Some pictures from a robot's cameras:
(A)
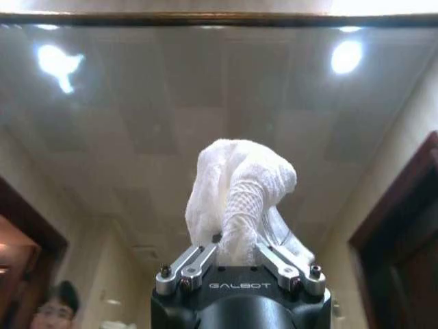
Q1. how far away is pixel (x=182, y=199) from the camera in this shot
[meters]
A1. Approximately 1.6 meters

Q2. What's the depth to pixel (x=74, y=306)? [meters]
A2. Approximately 1.2 meters

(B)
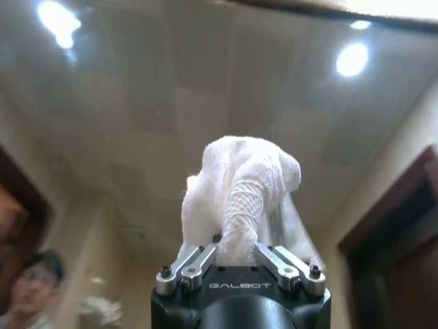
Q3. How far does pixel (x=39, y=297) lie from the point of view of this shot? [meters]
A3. Approximately 1.0 meters

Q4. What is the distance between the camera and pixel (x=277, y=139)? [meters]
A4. Approximately 1.3 meters

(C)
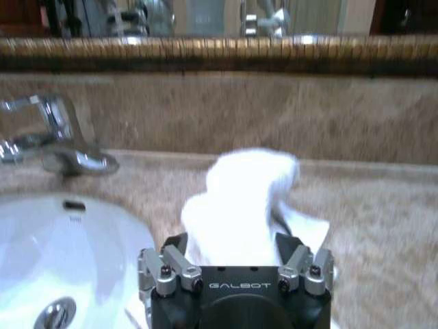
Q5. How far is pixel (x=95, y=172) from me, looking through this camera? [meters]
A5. Approximately 0.4 meters

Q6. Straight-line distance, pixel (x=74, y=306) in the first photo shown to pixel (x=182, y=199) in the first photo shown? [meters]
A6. Approximately 0.8 meters

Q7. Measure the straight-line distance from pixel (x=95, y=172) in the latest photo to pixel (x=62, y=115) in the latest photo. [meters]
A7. Approximately 0.1 meters

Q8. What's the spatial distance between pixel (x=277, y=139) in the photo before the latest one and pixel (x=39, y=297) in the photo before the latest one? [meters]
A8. Approximately 1.3 meters

